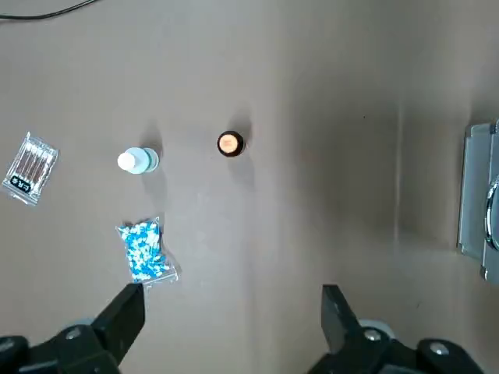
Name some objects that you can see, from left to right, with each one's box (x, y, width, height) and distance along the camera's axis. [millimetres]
- small white bottle: [118, 147, 41, 28], 500 mm
- small brown bottle: [218, 130, 27, 27], 487 mm

